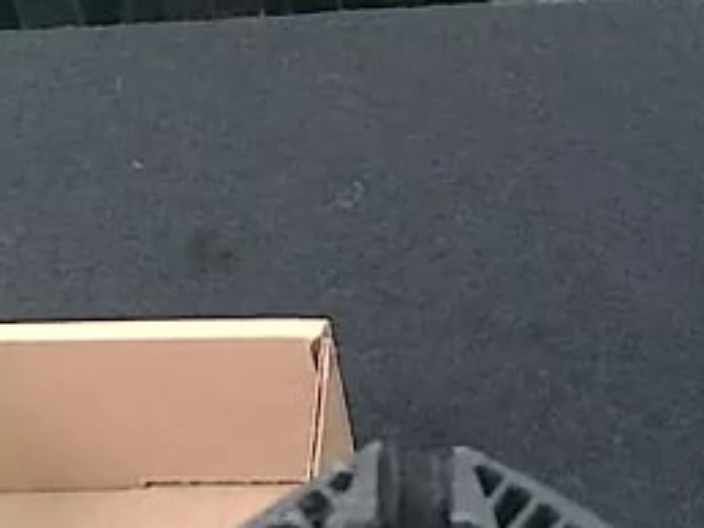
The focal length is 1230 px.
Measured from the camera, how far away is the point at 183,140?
37.6 centimetres

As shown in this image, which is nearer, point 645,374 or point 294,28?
point 645,374

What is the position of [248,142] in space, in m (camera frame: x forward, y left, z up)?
(0.371, 0.030, 0.036)

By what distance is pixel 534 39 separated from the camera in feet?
1.267

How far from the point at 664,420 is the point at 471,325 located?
55mm

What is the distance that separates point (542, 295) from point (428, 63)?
0.103 metres

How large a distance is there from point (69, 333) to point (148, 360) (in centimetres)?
1.6

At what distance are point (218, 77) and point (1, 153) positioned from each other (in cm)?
6.8

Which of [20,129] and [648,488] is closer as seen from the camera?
[648,488]

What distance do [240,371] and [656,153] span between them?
14.8 cm

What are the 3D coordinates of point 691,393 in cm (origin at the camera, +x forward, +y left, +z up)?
(28.5, -8.0, -3.1)

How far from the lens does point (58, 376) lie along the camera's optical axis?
0.263 metres

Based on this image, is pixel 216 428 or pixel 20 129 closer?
pixel 216 428

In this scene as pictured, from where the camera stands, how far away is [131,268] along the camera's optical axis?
0.341 m

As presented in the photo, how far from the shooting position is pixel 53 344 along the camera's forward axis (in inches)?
10.10

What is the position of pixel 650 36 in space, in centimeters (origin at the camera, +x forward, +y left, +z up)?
(37.8, -9.3, 7.1)

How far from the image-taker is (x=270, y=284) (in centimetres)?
33.0

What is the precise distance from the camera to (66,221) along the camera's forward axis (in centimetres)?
35.8

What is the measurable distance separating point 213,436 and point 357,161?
0.112m

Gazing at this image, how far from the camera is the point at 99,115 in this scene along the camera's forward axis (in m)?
0.388

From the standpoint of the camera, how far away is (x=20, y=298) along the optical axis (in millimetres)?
340
